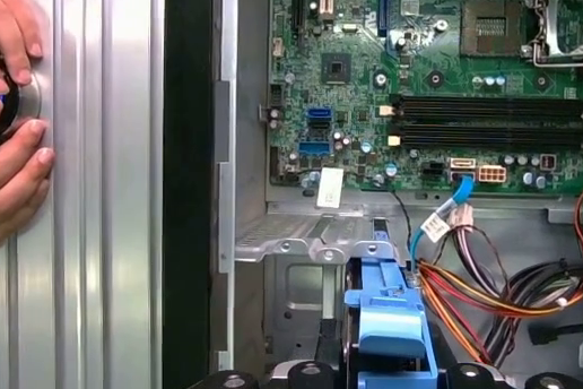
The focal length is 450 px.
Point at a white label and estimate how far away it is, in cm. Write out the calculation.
Position in the image: (332, 176)
Opposite edges: (327, 207), (333, 169)
Span in pixels = sqrt((333 - 327)**2 + (207 - 169)**2) = 38 px
Real span ~ 2.4 cm
Distance from the camera = focal length * real span / span in pixels = 450 * 2.4 / 38 = 28.4 cm
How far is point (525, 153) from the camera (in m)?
0.318
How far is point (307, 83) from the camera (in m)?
0.325
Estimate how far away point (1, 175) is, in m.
0.328
